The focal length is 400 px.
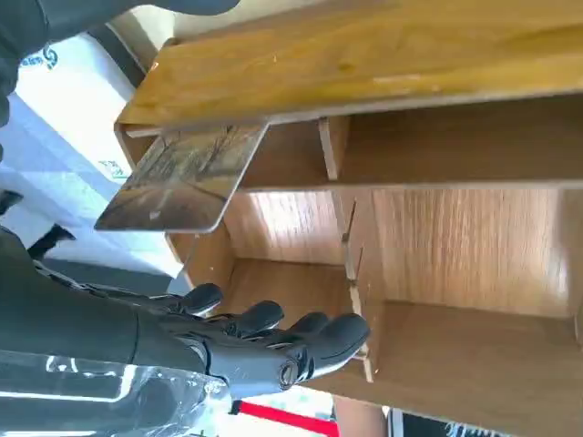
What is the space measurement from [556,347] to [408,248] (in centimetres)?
8.6

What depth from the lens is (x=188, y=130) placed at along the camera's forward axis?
0.165m

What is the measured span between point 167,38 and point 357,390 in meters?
0.223

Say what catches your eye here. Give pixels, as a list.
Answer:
- card [183, 177]

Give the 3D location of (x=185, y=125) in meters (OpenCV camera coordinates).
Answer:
(-0.045, -0.039, 0.164)

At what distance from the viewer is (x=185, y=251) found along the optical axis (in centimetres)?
22.7

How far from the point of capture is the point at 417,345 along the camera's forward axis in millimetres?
229

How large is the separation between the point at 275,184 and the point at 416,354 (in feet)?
0.441

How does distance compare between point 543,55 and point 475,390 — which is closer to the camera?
point 543,55

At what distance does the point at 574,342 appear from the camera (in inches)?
8.11

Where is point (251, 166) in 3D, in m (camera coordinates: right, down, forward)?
(-0.018, -0.023, 0.176)

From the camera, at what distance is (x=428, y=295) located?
23.6 cm

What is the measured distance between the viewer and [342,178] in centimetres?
15.4

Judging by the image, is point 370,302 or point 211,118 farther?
point 370,302

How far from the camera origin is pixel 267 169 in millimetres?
172

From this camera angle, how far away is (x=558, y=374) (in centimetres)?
20.0

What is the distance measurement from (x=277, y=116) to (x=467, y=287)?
0.149 metres

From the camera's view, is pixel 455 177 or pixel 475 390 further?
pixel 475 390
